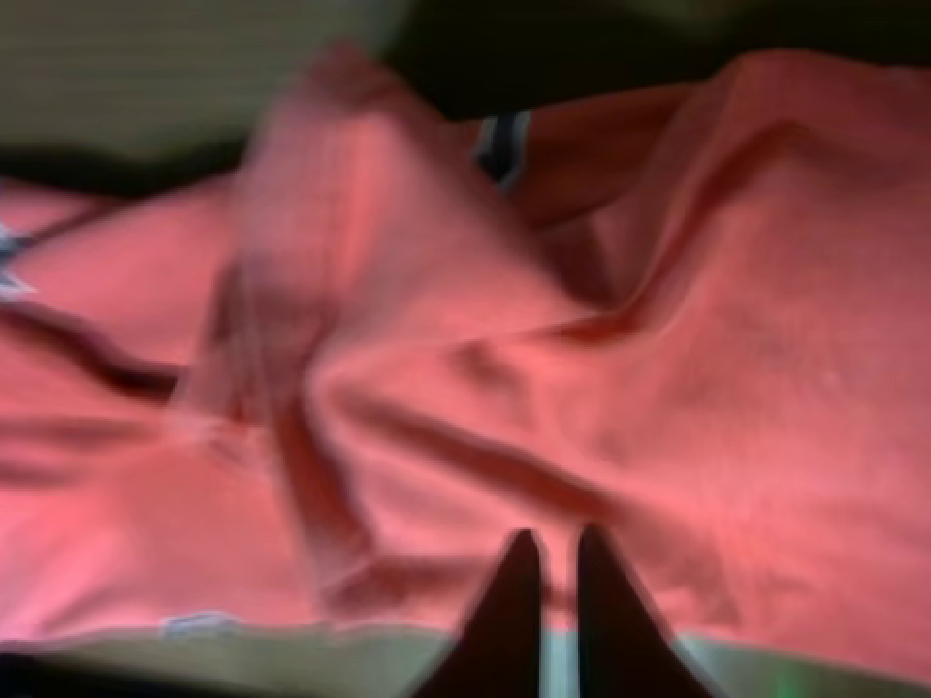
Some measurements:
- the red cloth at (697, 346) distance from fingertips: 6.9 cm
